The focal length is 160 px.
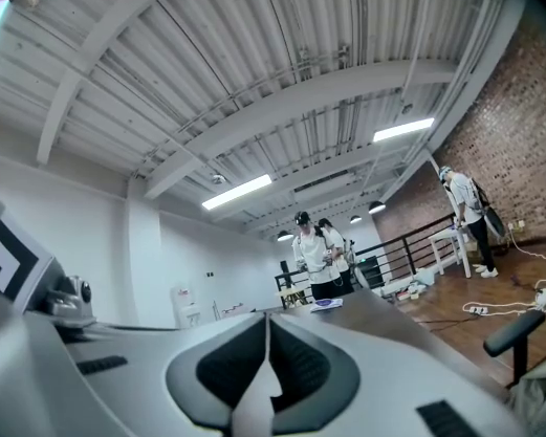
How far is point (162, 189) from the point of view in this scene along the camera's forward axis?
7.005 ft

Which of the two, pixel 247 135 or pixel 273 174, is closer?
pixel 247 135

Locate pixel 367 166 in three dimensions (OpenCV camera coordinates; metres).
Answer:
(2.485, -1.410, 3.790)

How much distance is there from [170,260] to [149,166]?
1.677 meters

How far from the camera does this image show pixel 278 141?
2.550 m

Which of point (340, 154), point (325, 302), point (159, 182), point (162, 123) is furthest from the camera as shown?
point (340, 154)

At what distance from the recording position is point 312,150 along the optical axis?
2994mm

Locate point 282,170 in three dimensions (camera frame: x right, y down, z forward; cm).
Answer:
(20.5, -103.7, 334.2)

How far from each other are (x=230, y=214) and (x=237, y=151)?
1765 millimetres

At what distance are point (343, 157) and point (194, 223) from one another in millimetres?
3706

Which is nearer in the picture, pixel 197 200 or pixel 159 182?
pixel 159 182

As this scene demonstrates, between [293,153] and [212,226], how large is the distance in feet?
8.956

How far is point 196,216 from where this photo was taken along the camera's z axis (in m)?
3.522

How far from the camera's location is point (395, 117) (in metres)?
2.402

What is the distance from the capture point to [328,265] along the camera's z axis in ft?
4.977

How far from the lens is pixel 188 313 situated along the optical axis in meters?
2.067

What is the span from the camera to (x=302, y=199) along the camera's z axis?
427.0 centimetres

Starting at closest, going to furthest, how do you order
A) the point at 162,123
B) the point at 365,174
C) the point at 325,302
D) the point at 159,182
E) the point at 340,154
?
the point at 325,302 → the point at 162,123 → the point at 159,182 → the point at 340,154 → the point at 365,174

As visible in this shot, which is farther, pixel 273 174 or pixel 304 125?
pixel 273 174

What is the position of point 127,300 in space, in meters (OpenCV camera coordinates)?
(-1.996, 1.087, 1.500)

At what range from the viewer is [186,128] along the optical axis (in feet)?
5.709

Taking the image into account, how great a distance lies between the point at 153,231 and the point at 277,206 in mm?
3654

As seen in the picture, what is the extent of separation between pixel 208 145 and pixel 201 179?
47.69 inches
